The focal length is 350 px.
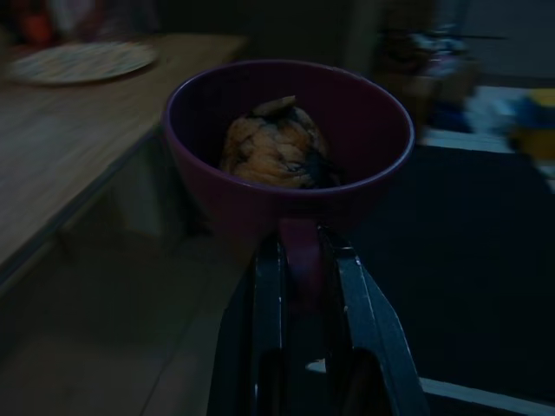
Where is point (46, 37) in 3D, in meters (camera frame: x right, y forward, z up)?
(-0.542, 0.814, 0.393)

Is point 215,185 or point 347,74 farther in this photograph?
point 347,74

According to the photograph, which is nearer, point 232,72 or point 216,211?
point 216,211

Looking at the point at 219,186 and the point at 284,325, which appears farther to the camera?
the point at 219,186

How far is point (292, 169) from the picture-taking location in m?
0.139

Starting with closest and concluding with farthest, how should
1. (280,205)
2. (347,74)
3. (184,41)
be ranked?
(280,205) → (347,74) → (184,41)

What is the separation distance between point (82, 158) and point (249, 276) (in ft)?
1.228

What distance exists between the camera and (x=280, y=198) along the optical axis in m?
0.099

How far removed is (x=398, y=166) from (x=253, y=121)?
0.214 feet

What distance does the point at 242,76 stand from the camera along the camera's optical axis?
166 mm

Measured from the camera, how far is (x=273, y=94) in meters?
0.169

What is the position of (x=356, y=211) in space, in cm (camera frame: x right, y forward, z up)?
(2.4, 11.3, -0.2)

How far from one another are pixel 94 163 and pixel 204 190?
0.308m

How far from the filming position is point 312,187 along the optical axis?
13.4cm

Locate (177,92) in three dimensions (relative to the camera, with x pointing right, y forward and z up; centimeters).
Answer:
(-4.2, 14.4, 4.7)

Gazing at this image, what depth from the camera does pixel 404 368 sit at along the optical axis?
62mm

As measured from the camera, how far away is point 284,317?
0.070 metres

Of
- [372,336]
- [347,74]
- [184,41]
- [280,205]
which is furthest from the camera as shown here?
[184,41]

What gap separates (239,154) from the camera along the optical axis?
0.145 metres

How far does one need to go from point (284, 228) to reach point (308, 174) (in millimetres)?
53

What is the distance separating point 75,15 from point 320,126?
0.896 m

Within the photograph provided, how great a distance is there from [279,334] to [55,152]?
1.377ft

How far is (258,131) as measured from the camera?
0.480 ft
